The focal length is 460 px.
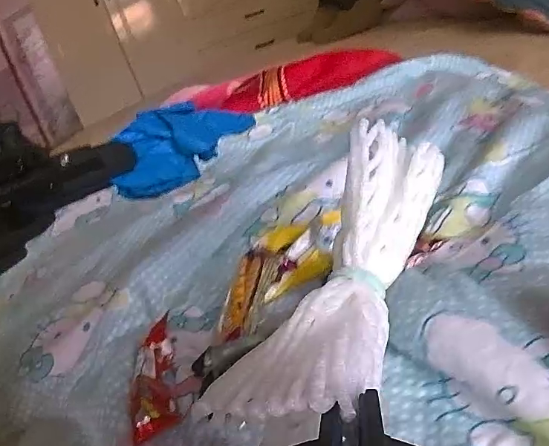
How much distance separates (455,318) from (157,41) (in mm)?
2757

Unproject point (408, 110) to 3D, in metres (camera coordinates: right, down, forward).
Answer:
(0.155, -0.138, 0.522)

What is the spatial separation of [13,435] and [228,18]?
2.751 metres

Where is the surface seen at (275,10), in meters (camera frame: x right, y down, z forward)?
(-0.036, -1.351, 2.684)

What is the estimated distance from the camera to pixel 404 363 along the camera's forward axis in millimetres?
209

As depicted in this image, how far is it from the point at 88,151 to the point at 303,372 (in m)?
0.137

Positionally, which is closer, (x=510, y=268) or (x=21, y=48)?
(x=510, y=268)

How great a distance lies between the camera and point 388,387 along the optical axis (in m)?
0.202

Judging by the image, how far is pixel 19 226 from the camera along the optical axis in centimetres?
19.3

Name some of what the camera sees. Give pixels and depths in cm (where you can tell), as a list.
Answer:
- white foam net (365, 284)
- glove (172, 147): 20.9 cm

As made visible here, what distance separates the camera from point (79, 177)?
189 mm

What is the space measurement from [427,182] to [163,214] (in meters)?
0.343

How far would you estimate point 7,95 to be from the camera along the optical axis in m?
3.075

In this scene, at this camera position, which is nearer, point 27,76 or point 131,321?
point 131,321

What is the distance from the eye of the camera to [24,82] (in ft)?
10.151

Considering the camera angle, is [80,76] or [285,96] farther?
[80,76]

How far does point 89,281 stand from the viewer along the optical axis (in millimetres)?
412

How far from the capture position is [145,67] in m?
2.610
